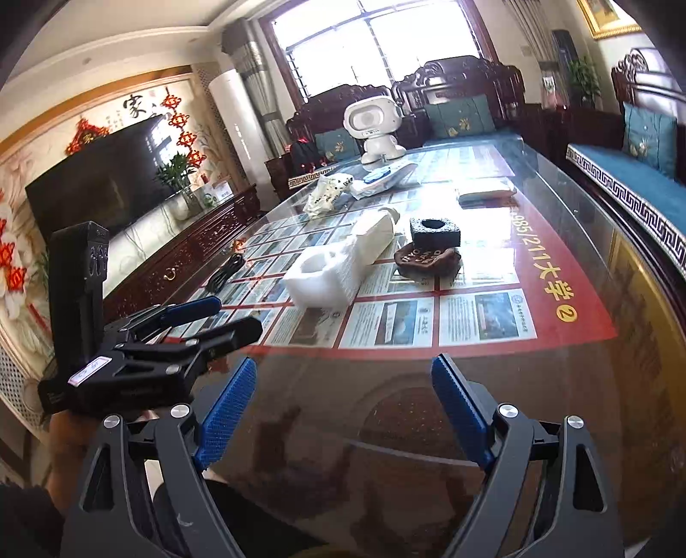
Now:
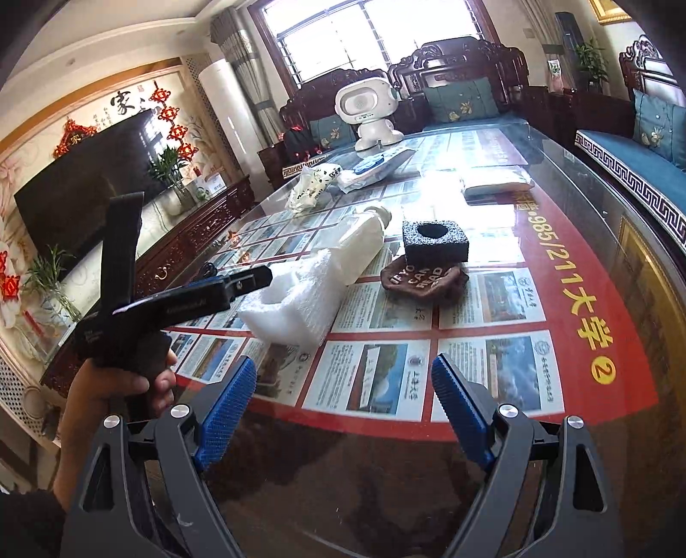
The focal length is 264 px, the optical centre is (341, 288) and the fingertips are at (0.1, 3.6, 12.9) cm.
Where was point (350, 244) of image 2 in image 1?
[370, 233]
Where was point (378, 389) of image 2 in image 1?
[398, 329]
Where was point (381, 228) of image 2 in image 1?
[392, 225]
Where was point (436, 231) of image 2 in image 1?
[435, 224]
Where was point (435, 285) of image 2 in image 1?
[436, 259]
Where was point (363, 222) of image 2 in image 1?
[380, 217]
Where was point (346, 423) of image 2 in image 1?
[375, 354]
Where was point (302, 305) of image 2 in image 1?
[339, 271]
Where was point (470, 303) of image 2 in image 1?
[463, 273]
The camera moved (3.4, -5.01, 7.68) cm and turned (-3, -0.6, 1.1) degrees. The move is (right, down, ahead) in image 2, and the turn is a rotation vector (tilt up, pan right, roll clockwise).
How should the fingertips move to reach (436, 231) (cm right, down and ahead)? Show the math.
Same point in image 1: (435, 224)
Lens distortion: small
Without the rotation = (435, 224) rotated by (3, 0.6, -1.1) degrees = (438, 207)
Parallax in y = 207 − 231 = -24 px
Pixels from centre = 207 − 288 = -81 px
Depth = (focal length × move down − pixels from centre × move ahead) ÷ parallax = (264 × (-5.01) − (-81) × 7.68) ÷ (-24) = (-1322.64 − (-622.08)) ÷ (-24) = -700.56 ÷ (-24) = 29.2 cm
Right of the camera ≈ 11.1 cm
Down from the camera ≈ -6.6 cm
Offset = (right, down, depth) − fingertips = (11.1, -6.6, 29.2) − (0.1, 3.6, 12.9) = (11.0, -10.2, 16.3) cm
Between the fingers? no
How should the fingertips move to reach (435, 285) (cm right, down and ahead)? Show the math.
Same point in image 1: (436, 259)
Lens distortion: small
Without the rotation = (436, 259) rotated by (3, 0.6, -1.1) degrees = (439, 243)
Parallax in y = 243 − 285 = -42 px
Pixels from centre = 243 − 288 = -45 px
Depth = (focal length × move down − pixels from centre × move ahead) ÷ parallax = (264 × (-5.01) − (-45) × 7.68) ÷ (-42) = (-1322.64 − (-345.6)) ÷ (-42) = -977.04 ÷ (-42) = 23.3 cm
Right of the camera ≈ 8.6 cm
Down from the camera ≈ -0.2 cm
Offset = (right, down, depth) − fingertips = (8.6, -0.2, 23.3) − (0.1, 3.6, 12.9) = (8.5, -3.8, 10.4) cm
Between the fingers? no
